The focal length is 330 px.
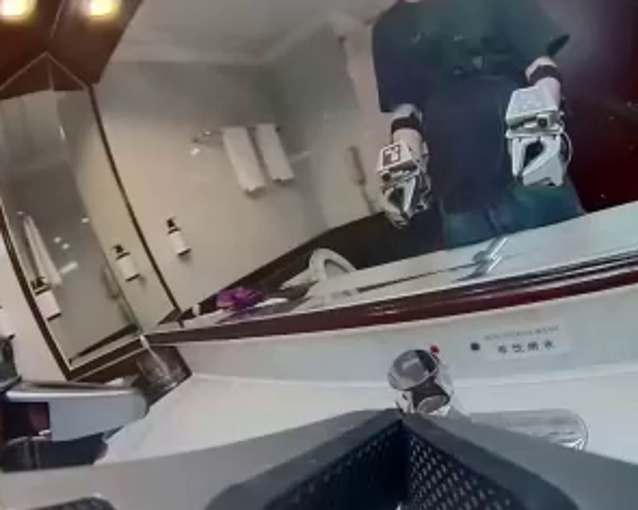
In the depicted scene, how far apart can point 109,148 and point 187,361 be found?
1075 millimetres

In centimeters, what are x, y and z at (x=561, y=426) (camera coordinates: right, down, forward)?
(21.4, 16.5, 22.8)

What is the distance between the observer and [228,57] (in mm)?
1894

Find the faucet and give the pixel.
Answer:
(420,379)

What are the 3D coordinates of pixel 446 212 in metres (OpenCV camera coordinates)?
(0.361, -0.122, 0.880)

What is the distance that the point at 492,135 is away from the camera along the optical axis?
0.718 meters

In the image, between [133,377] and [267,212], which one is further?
[267,212]

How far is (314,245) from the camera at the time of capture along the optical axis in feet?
7.056

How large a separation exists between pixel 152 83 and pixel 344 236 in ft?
4.760

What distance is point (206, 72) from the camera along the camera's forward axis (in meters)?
1.800

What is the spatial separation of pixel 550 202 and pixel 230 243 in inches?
58.67

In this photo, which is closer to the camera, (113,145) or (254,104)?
(113,145)

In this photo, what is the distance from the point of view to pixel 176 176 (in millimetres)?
1599

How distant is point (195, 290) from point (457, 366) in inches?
56.19

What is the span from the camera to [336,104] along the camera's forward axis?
1934mm

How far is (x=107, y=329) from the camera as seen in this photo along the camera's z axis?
1321 millimetres

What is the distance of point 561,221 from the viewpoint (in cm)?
68.4

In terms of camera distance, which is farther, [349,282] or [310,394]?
[349,282]
